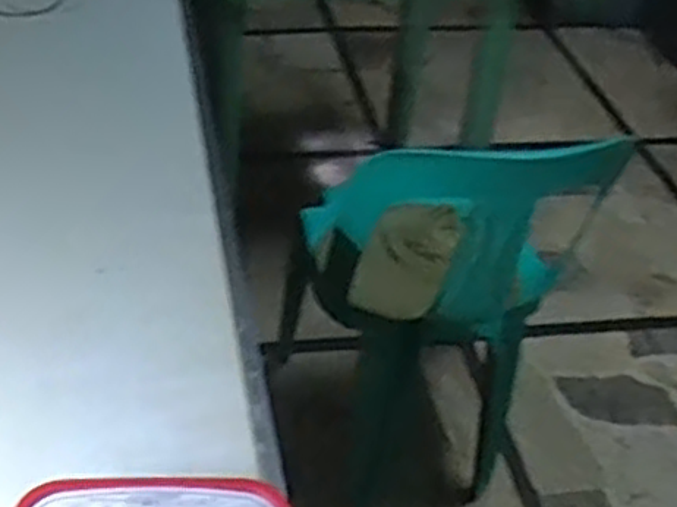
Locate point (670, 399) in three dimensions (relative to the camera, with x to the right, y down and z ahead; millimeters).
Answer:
(647, 288, 1825)

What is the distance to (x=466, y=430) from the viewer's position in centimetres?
172.7

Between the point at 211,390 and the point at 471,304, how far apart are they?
59.3cm

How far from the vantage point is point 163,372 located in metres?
0.853

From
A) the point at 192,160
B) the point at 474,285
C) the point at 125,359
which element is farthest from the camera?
the point at 474,285

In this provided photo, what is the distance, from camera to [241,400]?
2.685ft

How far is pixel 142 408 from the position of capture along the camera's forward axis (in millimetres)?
822

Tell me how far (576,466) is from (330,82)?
59.20 inches

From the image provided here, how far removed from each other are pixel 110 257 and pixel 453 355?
103.4cm

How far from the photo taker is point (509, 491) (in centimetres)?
163.5

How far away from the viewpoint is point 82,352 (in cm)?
85.6

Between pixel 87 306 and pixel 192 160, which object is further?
pixel 192 160

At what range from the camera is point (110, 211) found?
97.1 cm

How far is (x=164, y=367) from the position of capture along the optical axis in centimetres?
86.0

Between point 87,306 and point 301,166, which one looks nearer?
point 87,306

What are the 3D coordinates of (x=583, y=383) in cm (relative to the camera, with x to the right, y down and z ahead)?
(48.8, 26.2, 185.3)

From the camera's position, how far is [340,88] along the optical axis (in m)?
2.767

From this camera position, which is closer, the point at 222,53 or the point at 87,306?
the point at 87,306

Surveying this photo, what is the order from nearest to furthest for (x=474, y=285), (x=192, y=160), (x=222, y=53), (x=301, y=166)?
(x=192, y=160)
(x=474, y=285)
(x=222, y=53)
(x=301, y=166)

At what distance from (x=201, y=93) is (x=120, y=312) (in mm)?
446

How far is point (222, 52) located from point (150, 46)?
0.436m

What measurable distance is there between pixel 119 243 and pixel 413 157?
400 millimetres

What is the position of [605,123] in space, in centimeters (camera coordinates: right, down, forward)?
(77.7, -37.2, 278.9)
